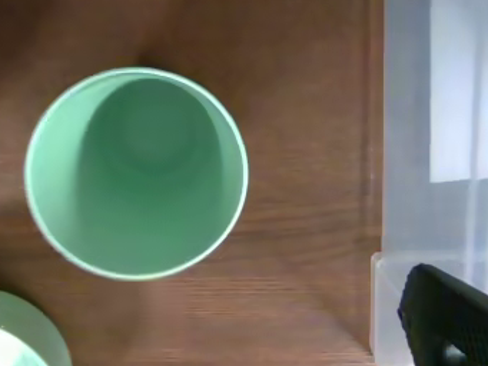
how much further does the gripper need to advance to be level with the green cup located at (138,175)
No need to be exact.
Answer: 6 inches
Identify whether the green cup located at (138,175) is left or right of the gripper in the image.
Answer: left
